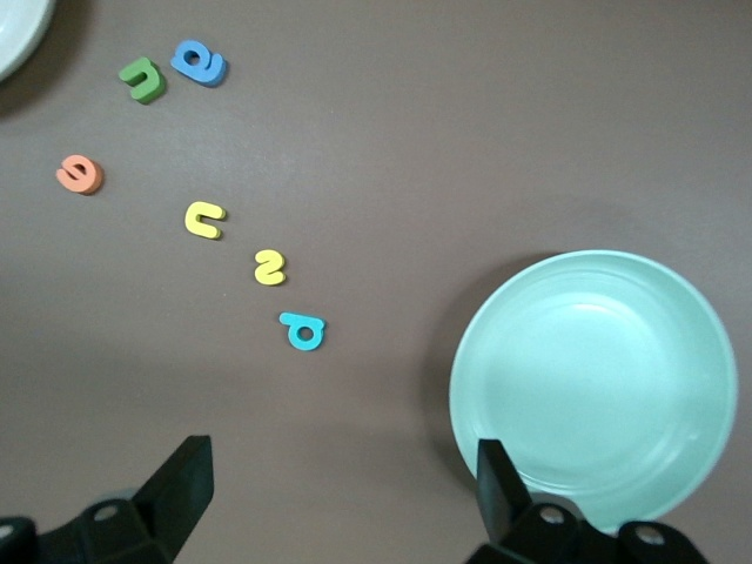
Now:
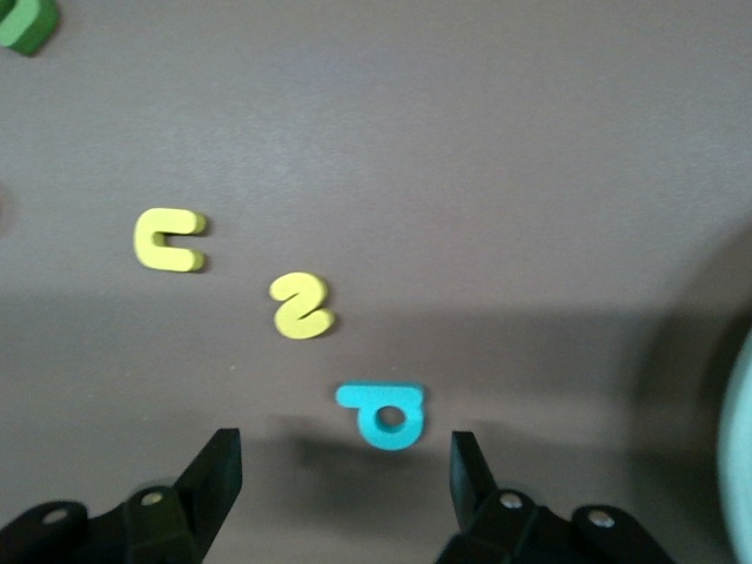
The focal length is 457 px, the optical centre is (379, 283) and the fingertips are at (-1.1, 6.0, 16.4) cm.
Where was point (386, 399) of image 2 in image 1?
[305, 323]
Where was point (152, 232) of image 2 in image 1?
[196, 213]
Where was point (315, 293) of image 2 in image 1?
[278, 262]
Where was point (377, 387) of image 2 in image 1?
[301, 316]
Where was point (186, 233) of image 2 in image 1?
[214, 218]
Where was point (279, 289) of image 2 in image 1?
[259, 257]
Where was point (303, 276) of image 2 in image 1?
[274, 252]
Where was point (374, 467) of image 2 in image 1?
[292, 357]
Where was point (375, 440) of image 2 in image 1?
[295, 343]
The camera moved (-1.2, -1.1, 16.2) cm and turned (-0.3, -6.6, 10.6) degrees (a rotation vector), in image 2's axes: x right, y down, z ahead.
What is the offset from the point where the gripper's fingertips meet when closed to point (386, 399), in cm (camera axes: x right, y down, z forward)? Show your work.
Match in image 1: (305, 323)
Lens distortion: small
Without the rotation = (305, 323) rotated by (0.3, 6.6, -10.6) degrees = (366, 328)
Parallax in y = 328 - 399 = -71 px
Pixels from centre = 328 - 283 = 45 px
Depth = (focal length * move down - pixels from centre * move ahead) / parallax = (457 * (-1.1) - 45 * 16.2) / (-71) = (-502.7 - 729) / (-71) = -1231.7 / (-71) = 17.3 cm
Right of the camera = (x - centre x) * depth / focal length = (386 - 379) * 17.3 / 457 = 0.3 cm
Down from the camera = (y - centre y) * depth / focal length = (399 - 283) * 17.3 / 457 = 4.4 cm
From the fingertips = (right, down, depth) - fingertips = (0.3, 4.4, 17.3) - (-1.1, 6.0, 16.4) = (1.4, -1.6, 0.9) cm
Between the fingers? maybe
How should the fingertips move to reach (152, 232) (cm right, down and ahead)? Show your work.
Match in image 1: (196, 213)
Lens distortion: small
Without the rotation = (196, 213) rotated by (0.3, 6.6, -10.6) degrees = (245, 242)
Parallax in x = 245 - 152 = 93 px
Pixels from centre = 245 - 379 = -134 px
Depth = (focal length * move right - pixels from centre * move ahead) / parallax = (457 * (-1.2) - (-134) * 16.2) / 93 = (-548.4 - (-2170.8)) / 93 = 1622.4 / 93 = 17.4 cm
Right of the camera = (x - centre x) * depth / focal length = (152 - 379) * 17.4 / 457 = -8.6 cm
Down from the camera = (y - centre y) * depth / focal length = (232 - 283) * 17.4 / 457 = -1.9 cm
From the fingertips = (right, down, depth) - fingertips = (-8.6, -1.9, 17.4) - (-1.1, 6.0, 16.4) = (-7.5, -7.9, 1.0) cm
Between the fingers? no
